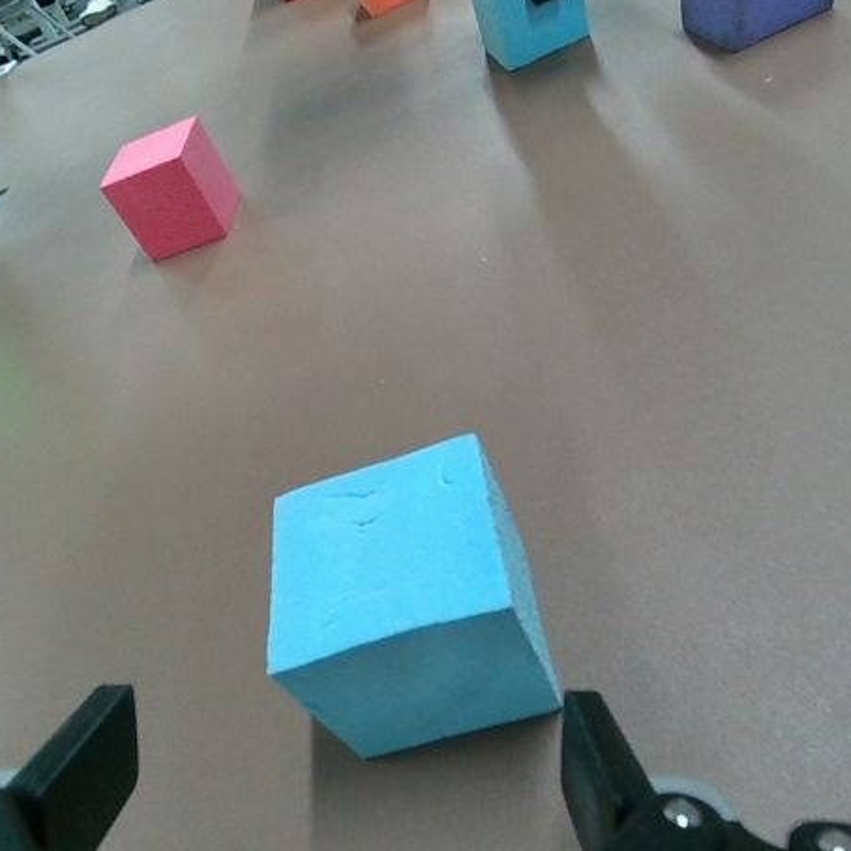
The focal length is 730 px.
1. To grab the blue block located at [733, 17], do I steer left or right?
right
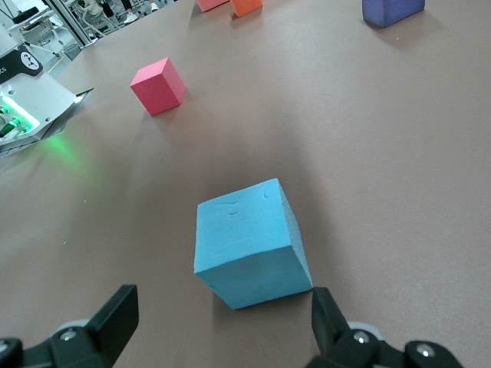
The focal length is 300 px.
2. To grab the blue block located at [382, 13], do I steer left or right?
right
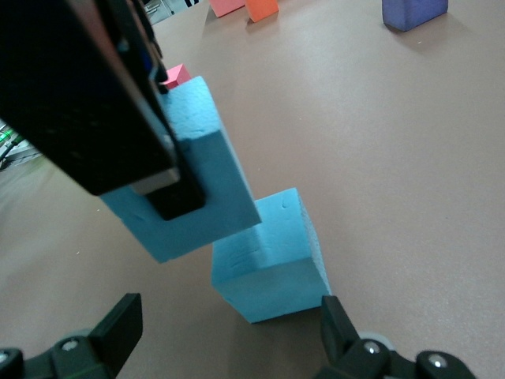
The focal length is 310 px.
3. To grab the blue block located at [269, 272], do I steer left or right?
right
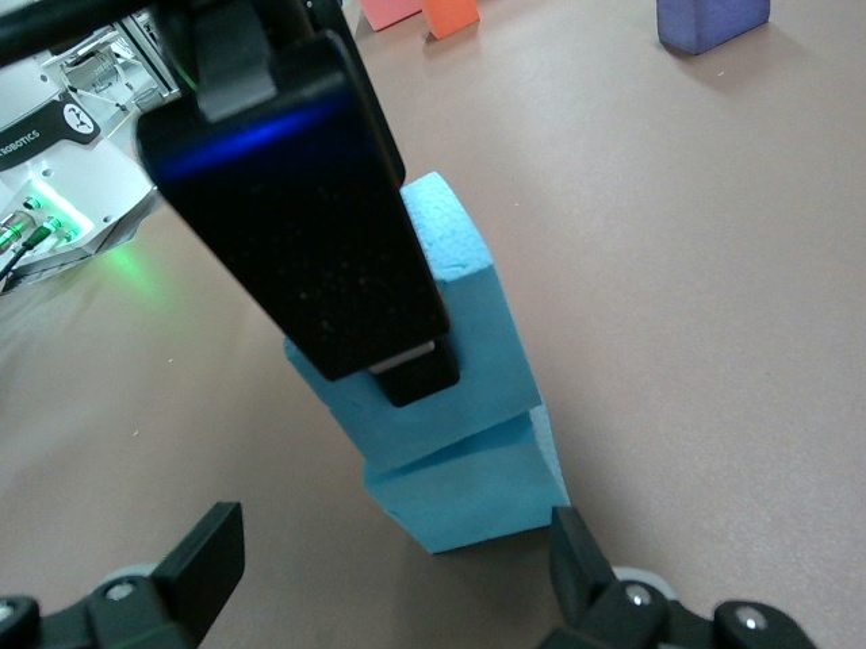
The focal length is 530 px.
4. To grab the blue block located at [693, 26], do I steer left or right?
right
